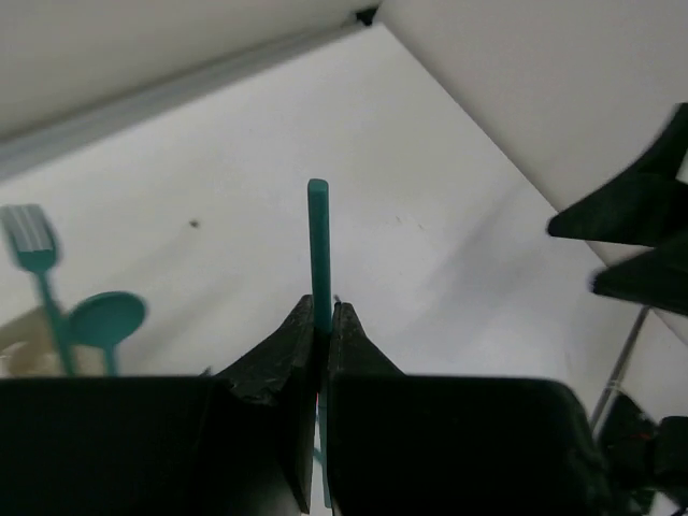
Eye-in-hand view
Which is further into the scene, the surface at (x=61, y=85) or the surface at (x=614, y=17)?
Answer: the surface at (x=614, y=17)
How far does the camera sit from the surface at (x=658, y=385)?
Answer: 0.673 metres
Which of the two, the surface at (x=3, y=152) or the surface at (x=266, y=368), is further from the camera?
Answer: the surface at (x=3, y=152)
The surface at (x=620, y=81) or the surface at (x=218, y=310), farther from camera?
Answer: the surface at (x=620, y=81)
